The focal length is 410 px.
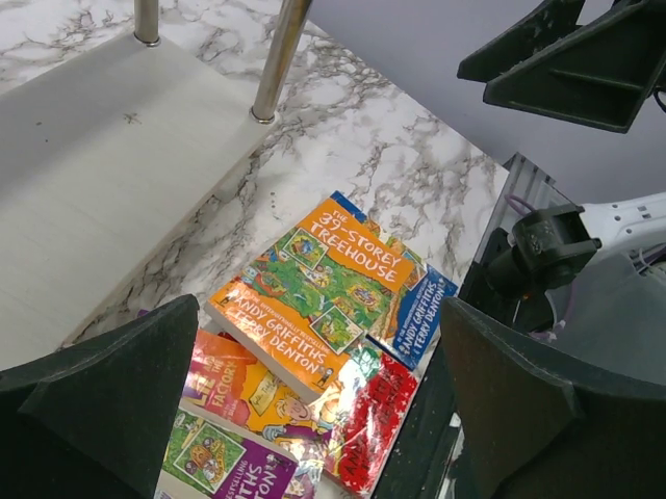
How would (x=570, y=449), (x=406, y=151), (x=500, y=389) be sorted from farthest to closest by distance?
1. (x=406, y=151)
2. (x=500, y=389)
3. (x=570, y=449)

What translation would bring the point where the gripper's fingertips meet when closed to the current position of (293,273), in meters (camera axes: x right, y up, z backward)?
(-0.036, -0.001, -0.260)

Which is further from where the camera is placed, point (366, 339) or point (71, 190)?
point (366, 339)

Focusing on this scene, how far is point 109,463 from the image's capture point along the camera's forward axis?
0.09 m

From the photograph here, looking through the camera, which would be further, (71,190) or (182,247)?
(182,247)

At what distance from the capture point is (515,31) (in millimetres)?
303

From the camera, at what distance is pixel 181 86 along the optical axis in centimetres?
45.7

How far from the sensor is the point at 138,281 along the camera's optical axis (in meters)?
0.40

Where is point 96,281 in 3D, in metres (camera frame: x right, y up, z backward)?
(-0.193, -0.021, -0.325)

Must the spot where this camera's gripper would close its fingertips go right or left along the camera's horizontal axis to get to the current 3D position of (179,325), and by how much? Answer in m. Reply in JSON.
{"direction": "left", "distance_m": 0.044}

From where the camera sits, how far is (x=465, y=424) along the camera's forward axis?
0.12 m

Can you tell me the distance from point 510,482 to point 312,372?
276 mm

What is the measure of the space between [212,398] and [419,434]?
0.739 feet

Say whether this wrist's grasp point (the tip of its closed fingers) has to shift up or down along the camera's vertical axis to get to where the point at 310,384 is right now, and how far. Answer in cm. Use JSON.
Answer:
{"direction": "down", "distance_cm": 9.2}

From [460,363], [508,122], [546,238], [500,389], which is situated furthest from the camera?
[508,122]

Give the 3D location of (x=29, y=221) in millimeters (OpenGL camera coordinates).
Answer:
(-249, 26, -327)

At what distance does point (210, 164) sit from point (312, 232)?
0.13 m

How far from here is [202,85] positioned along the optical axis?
469 millimetres

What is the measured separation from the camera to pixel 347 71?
70.5 centimetres

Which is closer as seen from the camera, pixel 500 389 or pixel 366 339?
pixel 500 389

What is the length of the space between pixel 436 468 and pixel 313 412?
16.0cm

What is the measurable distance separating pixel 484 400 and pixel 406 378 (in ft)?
1.12

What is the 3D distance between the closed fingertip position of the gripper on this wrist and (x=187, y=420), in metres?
0.22

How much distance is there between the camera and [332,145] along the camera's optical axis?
0.60 metres

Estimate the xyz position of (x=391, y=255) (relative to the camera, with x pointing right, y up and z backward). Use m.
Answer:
(0.064, -0.001, -0.473)

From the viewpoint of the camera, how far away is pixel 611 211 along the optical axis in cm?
46.3

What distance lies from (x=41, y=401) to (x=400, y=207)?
21.58 inches
